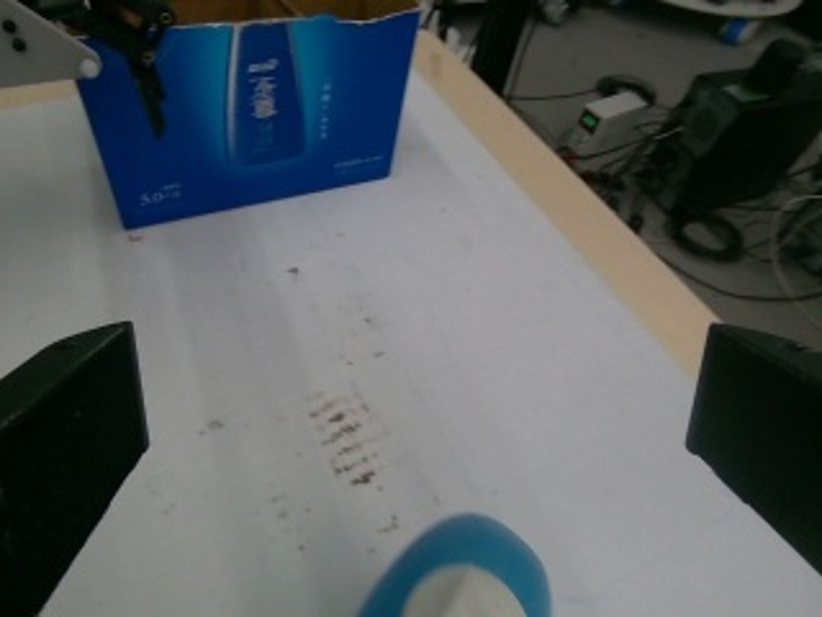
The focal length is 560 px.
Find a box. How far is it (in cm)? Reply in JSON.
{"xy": [283, 83], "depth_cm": 41.7}
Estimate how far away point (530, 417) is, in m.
0.39
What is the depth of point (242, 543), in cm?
32.2
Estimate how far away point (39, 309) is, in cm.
40.9
